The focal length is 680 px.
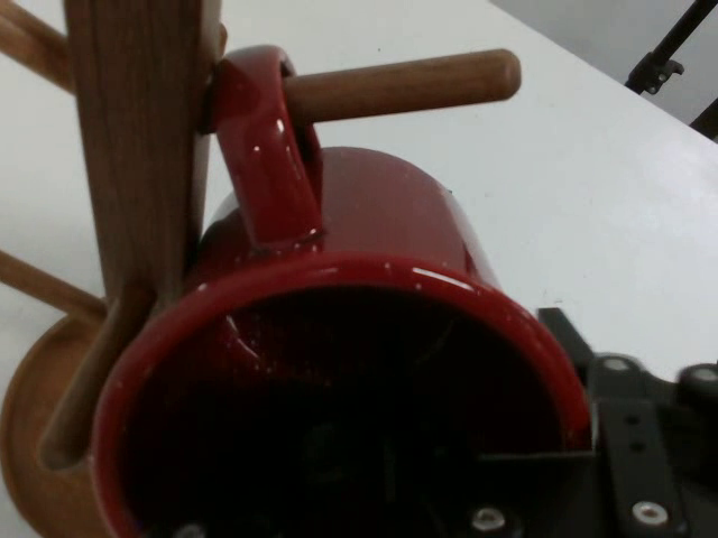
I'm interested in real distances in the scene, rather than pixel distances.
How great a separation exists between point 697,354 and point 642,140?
0.185m

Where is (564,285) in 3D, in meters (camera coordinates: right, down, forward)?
(0.140, 0.012, 0.465)

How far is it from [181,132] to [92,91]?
18 mm

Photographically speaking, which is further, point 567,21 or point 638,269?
point 567,21

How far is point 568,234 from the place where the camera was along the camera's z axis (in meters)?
0.487

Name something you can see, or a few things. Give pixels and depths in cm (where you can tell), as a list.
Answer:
- red mug [381,214]
- peg [415,82]: 12.2 cm

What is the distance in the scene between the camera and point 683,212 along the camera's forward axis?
20.76 inches

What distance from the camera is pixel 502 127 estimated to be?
520mm

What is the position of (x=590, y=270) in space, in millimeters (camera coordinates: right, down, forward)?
(162, 2, 477)

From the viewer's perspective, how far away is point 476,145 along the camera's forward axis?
0.506 m

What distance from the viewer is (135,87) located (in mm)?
131

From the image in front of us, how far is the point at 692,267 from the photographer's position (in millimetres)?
503

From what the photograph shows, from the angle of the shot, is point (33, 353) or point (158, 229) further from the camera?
point (33, 353)

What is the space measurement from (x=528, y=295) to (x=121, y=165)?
0.349m

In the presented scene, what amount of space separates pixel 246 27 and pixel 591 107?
282mm

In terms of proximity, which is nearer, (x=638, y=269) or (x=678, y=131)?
(x=638, y=269)

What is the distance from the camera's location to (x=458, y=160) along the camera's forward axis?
1.619ft

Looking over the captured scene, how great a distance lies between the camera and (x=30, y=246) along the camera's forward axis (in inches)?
15.02
